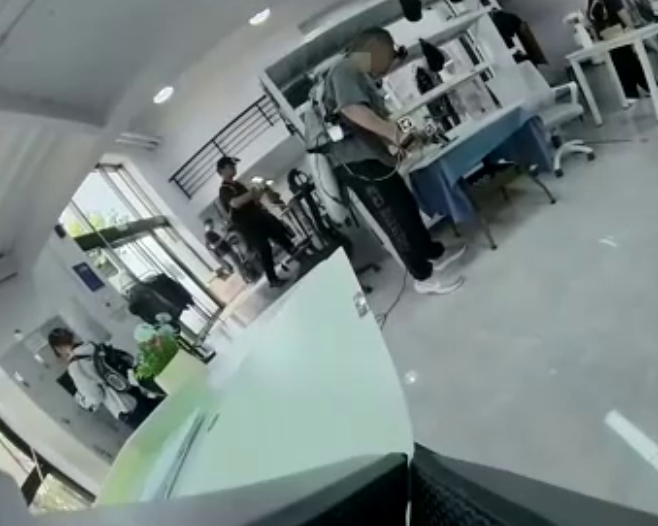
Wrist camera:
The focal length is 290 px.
distance camera to the spot at (400,348)	5.1 ft
the spot at (492,319) observed depth	3.9 ft
the spot at (305,72)/the spot at (484,208) farther from lens	The spot at (305,72)
camera range to the spot at (612,171)	4.5 ft
estimated depth of the spot at (433,235)	7.9 ft
the spot at (350,117) depth value	4.9 ft
line length the spot at (492,319) to the spot at (305,72)	8.5 ft
